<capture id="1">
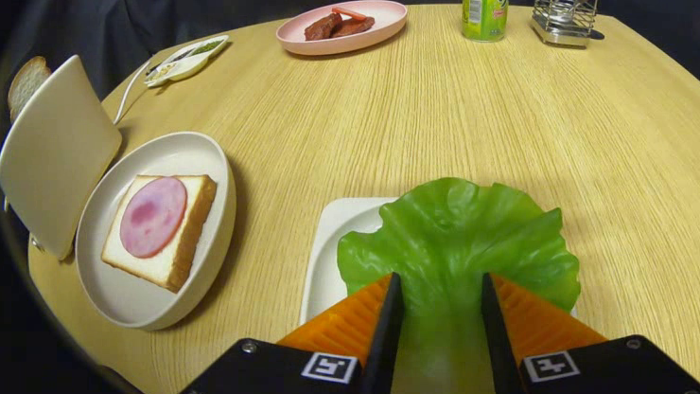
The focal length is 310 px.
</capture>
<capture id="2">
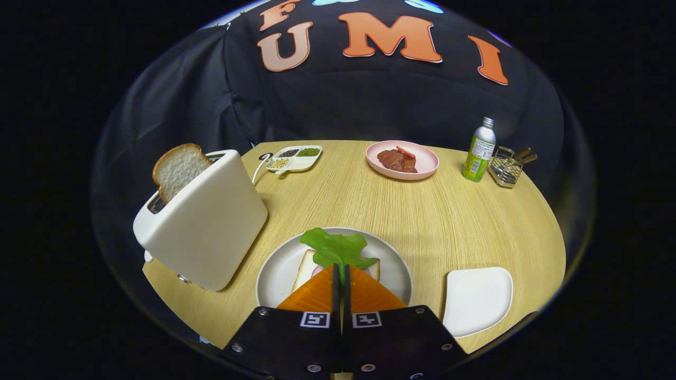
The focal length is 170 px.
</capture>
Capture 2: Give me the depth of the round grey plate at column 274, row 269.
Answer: The round grey plate at column 274, row 269 sits about 21.3 centimeters away.
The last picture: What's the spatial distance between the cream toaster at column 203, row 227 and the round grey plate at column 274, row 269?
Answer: 11.9 centimeters
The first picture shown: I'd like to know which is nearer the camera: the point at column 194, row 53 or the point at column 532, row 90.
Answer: That would be the point at column 532, row 90.
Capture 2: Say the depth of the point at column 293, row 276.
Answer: Maybe 21.0 centimeters.
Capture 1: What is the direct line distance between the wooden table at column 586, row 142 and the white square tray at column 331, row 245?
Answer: 21.6 centimeters
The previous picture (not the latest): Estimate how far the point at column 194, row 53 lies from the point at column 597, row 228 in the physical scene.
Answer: They're about 65.4 centimeters apart.
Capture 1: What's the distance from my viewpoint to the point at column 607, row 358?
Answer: I'd estimate 5.1 centimeters.
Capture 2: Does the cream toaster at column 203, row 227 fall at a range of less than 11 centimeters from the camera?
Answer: Nope
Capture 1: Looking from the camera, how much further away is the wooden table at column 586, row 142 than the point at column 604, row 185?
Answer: by 3.0 centimeters
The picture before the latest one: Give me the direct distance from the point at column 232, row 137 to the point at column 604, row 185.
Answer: Best guess: 32.8 centimeters.
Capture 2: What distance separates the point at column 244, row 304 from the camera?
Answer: It's 17.6 centimeters away.
